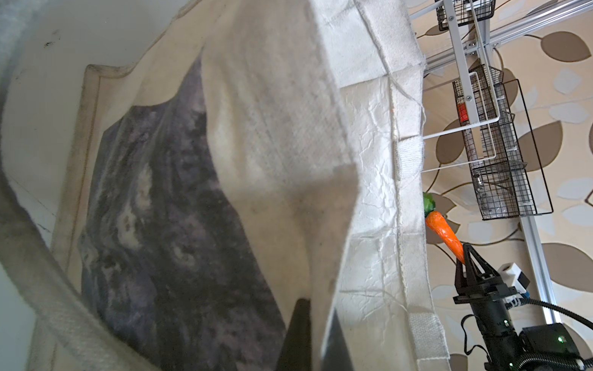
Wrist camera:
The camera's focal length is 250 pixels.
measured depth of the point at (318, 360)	3 in
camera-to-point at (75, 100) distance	11 in
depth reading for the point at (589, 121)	23 in
